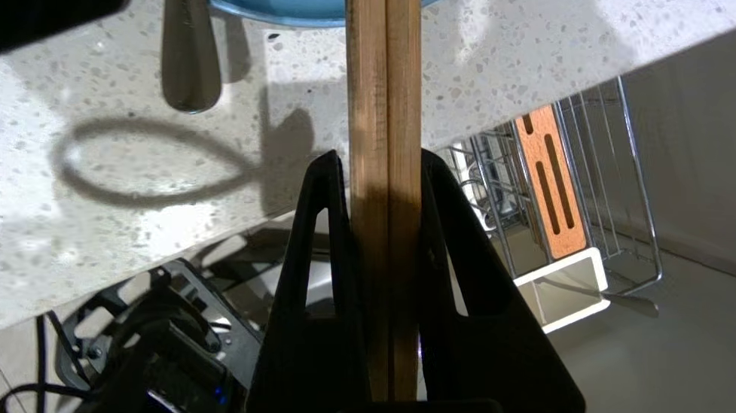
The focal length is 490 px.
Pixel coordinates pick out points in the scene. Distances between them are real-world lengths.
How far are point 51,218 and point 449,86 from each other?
0.18 meters

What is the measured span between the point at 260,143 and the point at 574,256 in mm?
451

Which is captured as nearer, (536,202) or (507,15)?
(507,15)

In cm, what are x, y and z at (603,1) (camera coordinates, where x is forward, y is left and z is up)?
(22.8, -10.9, 9.5)

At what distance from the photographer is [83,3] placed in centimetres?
18.6

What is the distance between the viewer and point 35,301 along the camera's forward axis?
20.3cm

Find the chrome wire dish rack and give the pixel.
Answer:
[581,170]

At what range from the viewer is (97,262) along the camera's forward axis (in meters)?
0.21

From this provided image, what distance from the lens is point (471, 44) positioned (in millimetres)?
221

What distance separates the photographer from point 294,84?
20.9 centimetres

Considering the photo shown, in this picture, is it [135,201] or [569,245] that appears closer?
[135,201]

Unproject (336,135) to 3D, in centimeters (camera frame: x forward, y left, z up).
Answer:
(21.6, 1.5, 3.2)

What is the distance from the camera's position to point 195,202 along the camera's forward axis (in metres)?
0.21

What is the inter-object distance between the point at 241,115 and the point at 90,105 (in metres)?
0.06

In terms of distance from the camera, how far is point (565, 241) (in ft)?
1.83

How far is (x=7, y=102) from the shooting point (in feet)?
0.62

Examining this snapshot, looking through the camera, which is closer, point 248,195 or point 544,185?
point 248,195

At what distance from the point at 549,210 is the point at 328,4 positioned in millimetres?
428
